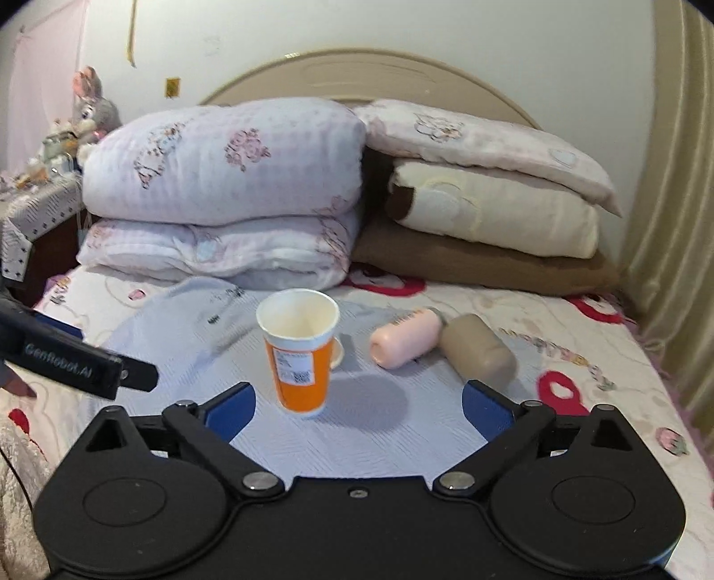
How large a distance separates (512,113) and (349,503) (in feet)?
3.677

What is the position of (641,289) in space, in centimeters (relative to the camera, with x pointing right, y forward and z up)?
(103.8, 87.7, 7.8)

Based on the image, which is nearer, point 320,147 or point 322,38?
point 320,147

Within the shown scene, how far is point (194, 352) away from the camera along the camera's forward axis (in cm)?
44.8

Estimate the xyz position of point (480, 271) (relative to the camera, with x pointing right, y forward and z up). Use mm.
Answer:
(265, 672, 84)

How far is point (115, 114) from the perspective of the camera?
96.9cm

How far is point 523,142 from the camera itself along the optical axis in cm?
57.0

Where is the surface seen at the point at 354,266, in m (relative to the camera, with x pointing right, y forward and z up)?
(-0.004, 0.746, 0.100)

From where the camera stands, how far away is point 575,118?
2.679 ft

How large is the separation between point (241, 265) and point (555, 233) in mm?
639

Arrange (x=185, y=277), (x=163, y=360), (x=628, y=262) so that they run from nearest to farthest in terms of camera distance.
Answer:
1. (x=163, y=360)
2. (x=185, y=277)
3. (x=628, y=262)

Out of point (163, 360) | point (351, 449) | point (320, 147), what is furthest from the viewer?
point (320, 147)

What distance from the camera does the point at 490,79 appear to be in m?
0.810

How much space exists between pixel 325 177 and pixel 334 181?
19 millimetres

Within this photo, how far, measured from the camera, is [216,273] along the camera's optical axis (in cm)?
60.4

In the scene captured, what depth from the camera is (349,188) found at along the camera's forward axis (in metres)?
0.563

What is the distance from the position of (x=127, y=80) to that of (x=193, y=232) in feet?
3.625

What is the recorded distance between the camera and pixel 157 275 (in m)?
0.631

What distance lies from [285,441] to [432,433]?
17.2 centimetres

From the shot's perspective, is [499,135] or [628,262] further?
[628,262]

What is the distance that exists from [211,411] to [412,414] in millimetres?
334

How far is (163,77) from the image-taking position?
0.919 metres

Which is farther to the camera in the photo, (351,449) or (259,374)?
(259,374)
